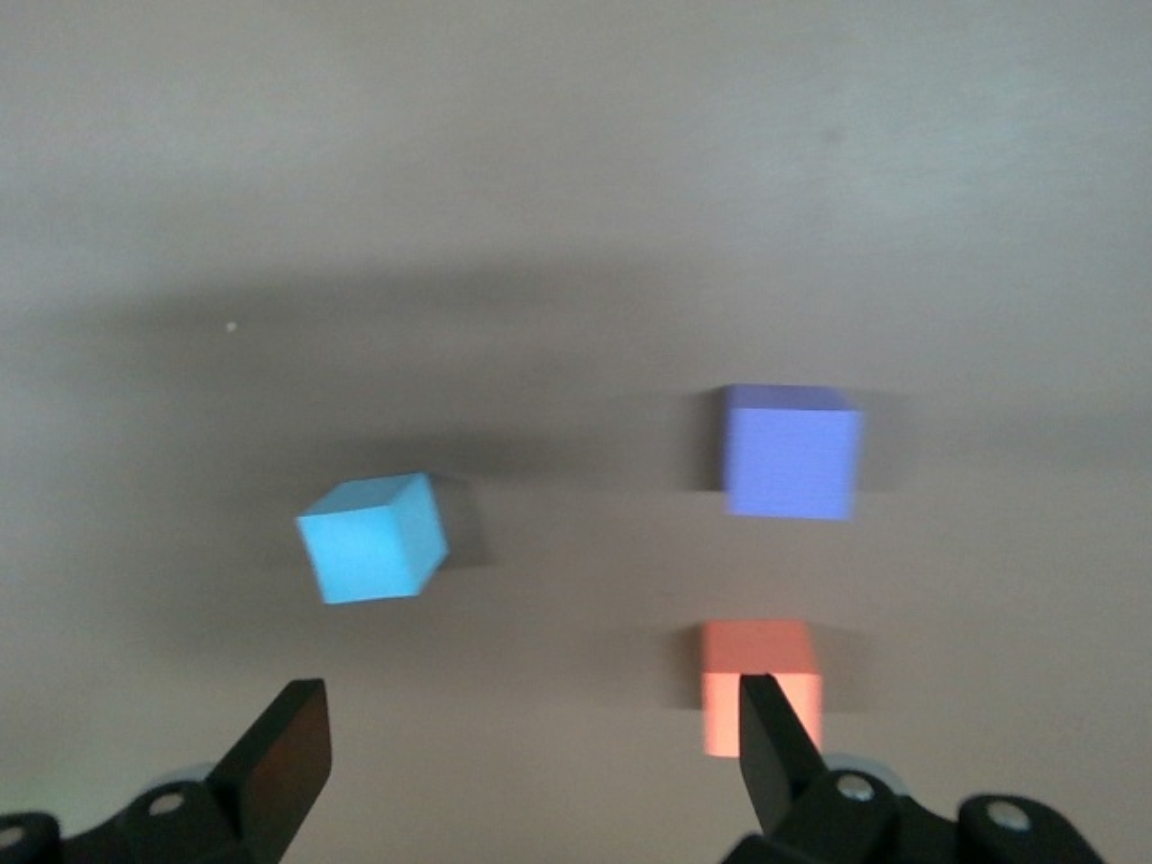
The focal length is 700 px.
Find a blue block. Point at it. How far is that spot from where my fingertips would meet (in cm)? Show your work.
Where the fingertips would meet: at (534, 688), depth: about 16.4 cm
Blue block: at (373, 535), depth: about 40.4 cm
Ahead = object depth - fingertip depth = 40.4 - 16.4 = 24.0 cm
Right of the fingertips: about -10.9 cm
Down from the fingertips: about -0.1 cm
Distance = sqrt(ahead^2 + right^2 + down^2) = sqrt(24.0^2 + (-10.9)^2 + (-0.1)^2) = 26.4 cm
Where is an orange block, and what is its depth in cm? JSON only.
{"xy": [738, 647], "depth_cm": 43.4}
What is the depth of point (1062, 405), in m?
0.39
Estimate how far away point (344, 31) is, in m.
0.39
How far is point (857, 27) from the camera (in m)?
0.35
